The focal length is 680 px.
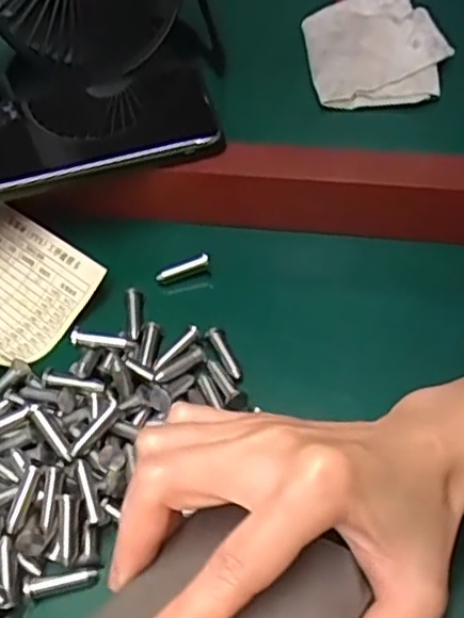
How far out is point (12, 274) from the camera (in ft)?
1.308

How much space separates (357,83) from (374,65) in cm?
1.7

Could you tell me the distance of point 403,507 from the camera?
208 mm

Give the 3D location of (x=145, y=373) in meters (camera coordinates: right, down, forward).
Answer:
(-0.043, 0.033, 0.339)

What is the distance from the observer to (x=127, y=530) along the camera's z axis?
8.18 inches

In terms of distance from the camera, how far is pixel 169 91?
51.6 centimetres

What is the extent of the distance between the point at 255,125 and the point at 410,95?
10.4 centimetres

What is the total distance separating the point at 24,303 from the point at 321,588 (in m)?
0.246

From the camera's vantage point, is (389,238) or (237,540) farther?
(389,238)

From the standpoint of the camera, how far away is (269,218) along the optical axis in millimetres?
399

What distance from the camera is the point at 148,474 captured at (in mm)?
206

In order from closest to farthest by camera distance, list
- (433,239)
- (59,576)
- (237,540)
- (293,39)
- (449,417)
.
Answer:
(237,540), (449,417), (59,576), (433,239), (293,39)

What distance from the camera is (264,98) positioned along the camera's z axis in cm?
48.6

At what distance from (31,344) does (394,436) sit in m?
0.211

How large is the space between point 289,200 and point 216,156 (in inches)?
1.80

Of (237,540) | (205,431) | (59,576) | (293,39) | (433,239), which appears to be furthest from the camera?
(293,39)

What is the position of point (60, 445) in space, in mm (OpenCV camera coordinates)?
(-78, 63, 306)

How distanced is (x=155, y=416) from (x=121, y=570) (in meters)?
0.114

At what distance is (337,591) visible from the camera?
20.5 cm

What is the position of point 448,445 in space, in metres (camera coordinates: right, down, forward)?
(0.077, 0.049, 0.237)

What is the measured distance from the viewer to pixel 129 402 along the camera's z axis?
0.324 meters

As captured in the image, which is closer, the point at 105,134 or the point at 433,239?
the point at 433,239
